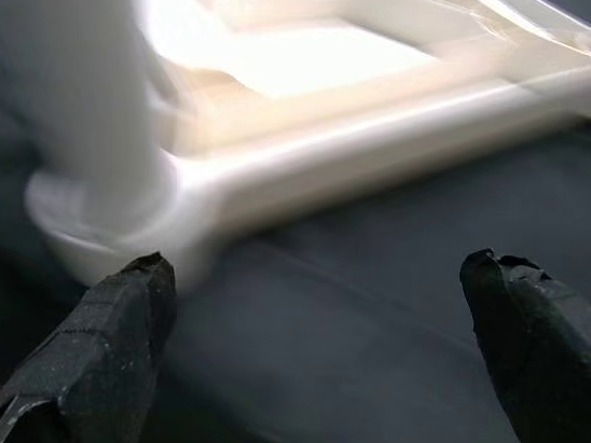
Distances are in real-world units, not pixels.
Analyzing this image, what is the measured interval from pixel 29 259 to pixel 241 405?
0.340ft

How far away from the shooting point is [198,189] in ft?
0.542

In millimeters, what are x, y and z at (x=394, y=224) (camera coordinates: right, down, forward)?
(47, 1, 209)

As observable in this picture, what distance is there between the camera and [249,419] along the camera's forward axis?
0.152 meters

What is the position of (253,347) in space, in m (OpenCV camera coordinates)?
(-0.016, 0.049, 0.168)

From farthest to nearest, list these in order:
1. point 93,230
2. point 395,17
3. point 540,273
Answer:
point 395,17 > point 93,230 > point 540,273

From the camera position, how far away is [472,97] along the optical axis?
230 mm

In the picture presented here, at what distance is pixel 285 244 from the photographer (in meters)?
0.195

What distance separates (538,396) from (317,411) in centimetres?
9.6

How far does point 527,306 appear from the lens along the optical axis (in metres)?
0.078

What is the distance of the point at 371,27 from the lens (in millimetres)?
315

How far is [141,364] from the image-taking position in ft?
0.258

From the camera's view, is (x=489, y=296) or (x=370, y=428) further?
(x=370, y=428)

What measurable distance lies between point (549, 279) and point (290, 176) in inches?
4.77

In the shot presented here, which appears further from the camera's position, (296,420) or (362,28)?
(362,28)

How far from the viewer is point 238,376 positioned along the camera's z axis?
160 millimetres

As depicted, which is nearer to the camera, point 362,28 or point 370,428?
point 370,428

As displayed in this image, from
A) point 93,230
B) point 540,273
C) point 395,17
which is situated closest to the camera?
point 540,273

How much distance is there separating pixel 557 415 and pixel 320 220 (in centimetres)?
14.1

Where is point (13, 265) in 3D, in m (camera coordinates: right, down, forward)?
(-0.114, 0.018, 0.171)

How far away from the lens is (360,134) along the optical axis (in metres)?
0.198

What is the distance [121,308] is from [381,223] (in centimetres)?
15.3

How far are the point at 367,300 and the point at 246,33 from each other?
0.668 feet
